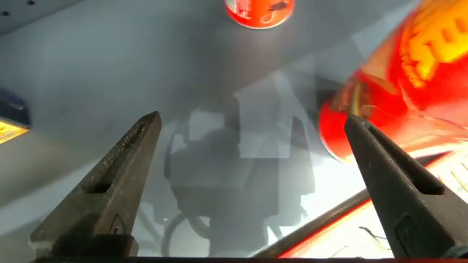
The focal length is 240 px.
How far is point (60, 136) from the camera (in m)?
0.198
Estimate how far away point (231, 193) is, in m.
0.183
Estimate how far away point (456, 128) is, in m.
0.087
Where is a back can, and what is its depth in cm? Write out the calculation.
Location: (259, 12)
Opposite edges: (229, 14), (290, 14)
Span in pixels = 290 - 229 = 61 px
True span ≈ 5.6 cm
Depth = focal length · true span / span in pixels = 240 · 5.6 / 61 = 22.0 cm
